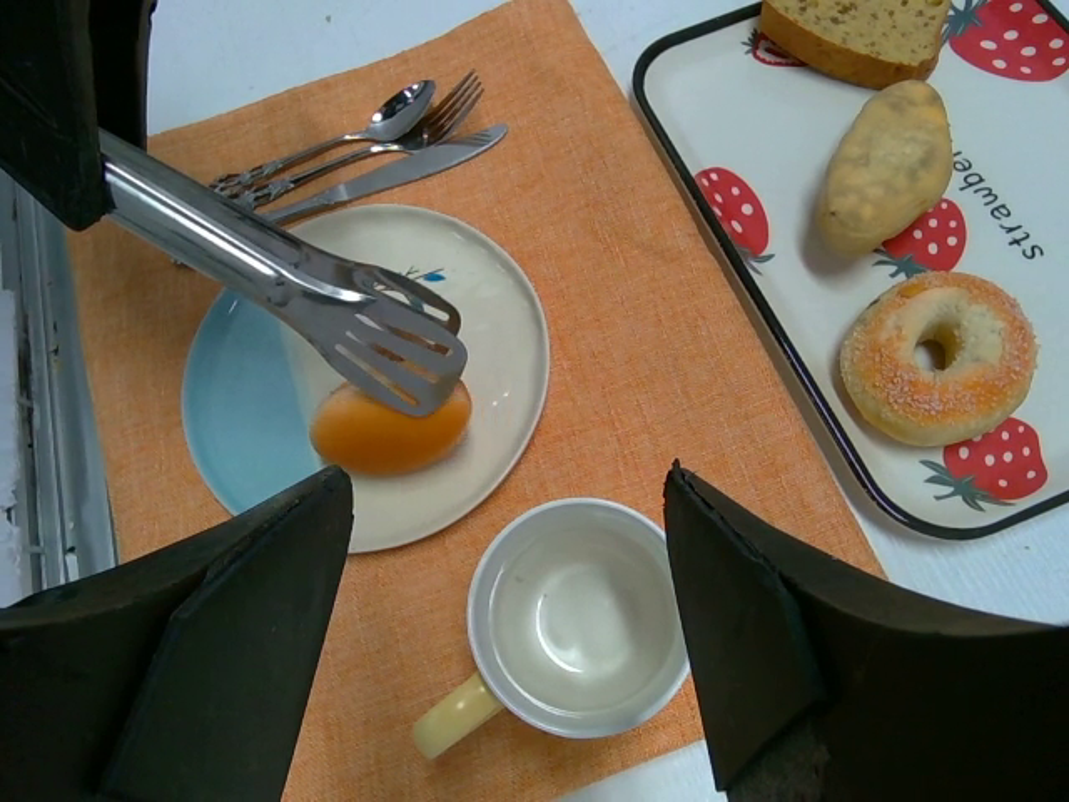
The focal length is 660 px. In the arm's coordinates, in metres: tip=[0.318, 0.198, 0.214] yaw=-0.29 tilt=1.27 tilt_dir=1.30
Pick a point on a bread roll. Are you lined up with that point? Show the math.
Bread roll: at (388, 430)
Where the gripper would land, going straight down: (535, 557)
Offset right in the picture ≈ -0.072 m
Offset up in the picture ≈ 0.065 m
Picture right, in the arm's axes = (cos(yaw), sin(yaw)) = (cos(-0.29), sin(-0.29)) = (0.958, -0.286)
Picture up, in the arm's axes = (-sin(yaw), cos(yaw)) = (0.286, 0.958)
Move = offset right · picture right + offset up · picture up = -0.072 · (0.958, -0.286) + 0.065 · (0.286, 0.958) = (-0.050, 0.083) m
Goal = tip + move = (0.318, 0.198) + (-0.050, 0.083) = (0.268, 0.281) m
Distance to move = √((-0.050)² + 0.083²) = 0.097 m
Lined up (within 0.02 m)? 0.097 ≥ 0.02, so no
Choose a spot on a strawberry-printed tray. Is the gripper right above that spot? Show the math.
Strawberry-printed tray: at (785, 309)
Where the gripper would land, going straight down: (535, 557)
Offset right in the picture ≈ 0.136 m
Offset up in the picture ≈ 0.151 m
Picture right, in the arm's axes = (cos(yaw), sin(yaw)) = (cos(-0.29), sin(-0.29)) = (0.958, -0.286)
Picture up, in the arm's axes = (-sin(yaw), cos(yaw)) = (0.286, 0.958)
Move = offset right · picture right + offset up · picture up = 0.136 · (0.958, -0.286) + 0.151 · (0.286, 0.958) = (0.173, 0.106) m
Goal = tip + move = (0.318, 0.198) + (0.173, 0.106) = (0.491, 0.304) m
Distance to move = √(0.173² + 0.106²) = 0.203 m
Lined up (within 0.02 m)? 0.203 ≥ 0.02, so no
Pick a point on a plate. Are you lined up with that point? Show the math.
Plate: at (485, 301)
Where the gripper would land, going straight down: (535, 557)
Offset right in the picture ≈ -0.035 m
Offset up in the picture ≈ 0.159 m
Picture right, in the arm's axes = (cos(yaw), sin(yaw)) = (cos(-0.29), sin(-0.29)) = (0.958, -0.286)
Picture up, in the arm's axes = (-sin(yaw), cos(yaw)) = (0.286, 0.958)
Move = offset right · picture right + offset up · picture up = -0.035 · (0.958, -0.286) + 0.159 · (0.286, 0.958) = (0.012, 0.162) m
Goal = tip + move = (0.318, 0.198) + (0.012, 0.162) = (0.330, 0.360) m
Distance to move = √(0.012² + 0.162²) = 0.162 m
Lined up (within 0.02 m)? 0.162 ≥ 0.02, so no
